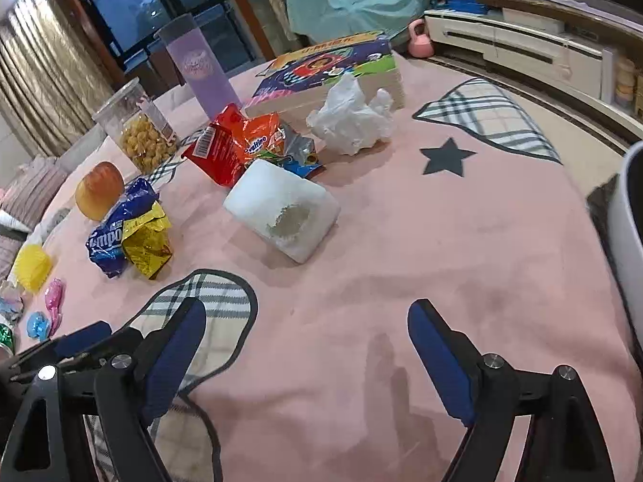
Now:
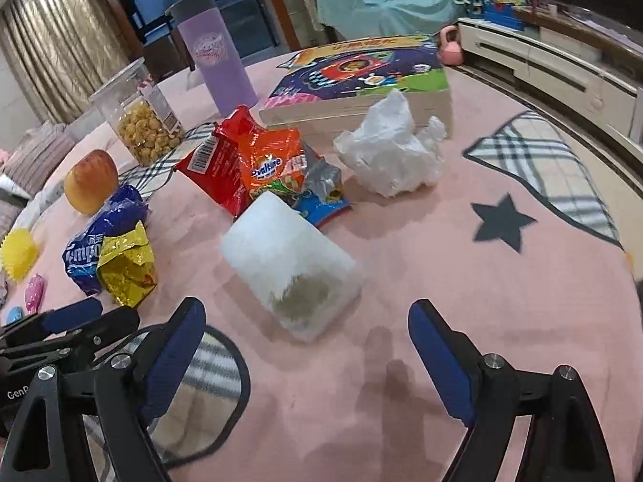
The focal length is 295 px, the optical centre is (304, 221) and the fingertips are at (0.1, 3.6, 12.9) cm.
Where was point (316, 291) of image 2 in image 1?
[301, 215]
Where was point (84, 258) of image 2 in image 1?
[106, 244]
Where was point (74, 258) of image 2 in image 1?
[97, 244]
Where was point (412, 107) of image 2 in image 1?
[363, 84]
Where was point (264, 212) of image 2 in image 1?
[257, 173]
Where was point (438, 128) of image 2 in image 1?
[385, 96]
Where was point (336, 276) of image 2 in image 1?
[316, 202]
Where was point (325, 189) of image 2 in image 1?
[303, 156]
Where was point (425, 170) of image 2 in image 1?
[378, 129]
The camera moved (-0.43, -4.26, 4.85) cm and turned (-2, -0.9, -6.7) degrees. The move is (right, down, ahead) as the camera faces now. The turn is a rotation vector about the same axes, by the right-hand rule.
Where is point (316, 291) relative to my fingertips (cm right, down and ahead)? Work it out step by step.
Same point in image 1: (301, 215)
Lens distortion: small
With the camera's turn undone = (301, 215) rotated by (2, 0.9, 6.7) degrees = (307, 205)
Shift in y = 205 - 291 = -86 px
Pixels from centre = 205 - 221 = -16 px
Depth = (focal length * move down - pixels from centre * move ahead) / shift = (295 * (-4.26) - (-16) * 4.85) / (-86) = (-1256.7 - (-77.6)) / (-86) = -1179.1 / (-86) = 13.7 cm
Right of the camera = (x - centre x) * depth / focal length = (316 - 304) * 13.7 / 295 = 0.6 cm
Down from the camera = (y - centre y) * depth / focal length = (291 - 221) * 13.7 / 295 = 3.3 cm
From the fingertips = (right, down, depth) - fingertips = (0.6, 3.3, 13.7) - (0.1, 3.6, 12.9) = (0.5, -0.3, 0.8) cm
Would the fingertips close on that exact spot? maybe
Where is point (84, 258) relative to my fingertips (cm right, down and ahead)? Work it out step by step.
Same point in image 1: (106, 244)
Lens distortion: too large to triangulate
Depth by eye ~ 20.7 cm
Right of the camera ~ -19.6 cm
Down from the camera ~ 3.3 cm
From the fingertips = (right, down, depth) - fingertips = (-19.6, 3.3, 20.7) - (0.1, 3.6, 12.9) = (-19.7, -0.3, 7.8) cm
Would the fingertips close on that exact spot? no
